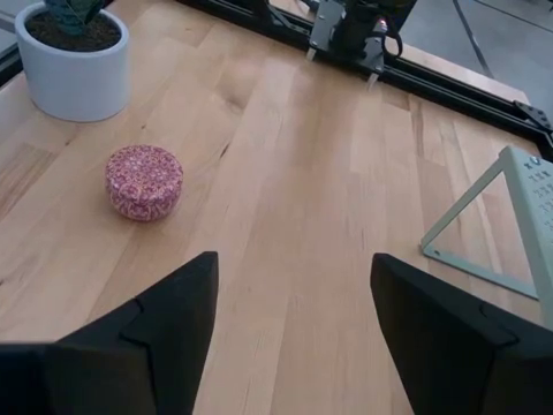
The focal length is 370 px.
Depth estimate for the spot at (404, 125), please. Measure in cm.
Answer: 55.0 centimeters
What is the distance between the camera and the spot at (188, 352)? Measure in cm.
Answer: 7.8 centimeters
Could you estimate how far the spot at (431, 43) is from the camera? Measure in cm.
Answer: 309.5 centimeters
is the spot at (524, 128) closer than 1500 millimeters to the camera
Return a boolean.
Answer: True
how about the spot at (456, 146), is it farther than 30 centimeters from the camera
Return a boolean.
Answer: True
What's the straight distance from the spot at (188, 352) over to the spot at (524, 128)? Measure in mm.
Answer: 721 millimeters
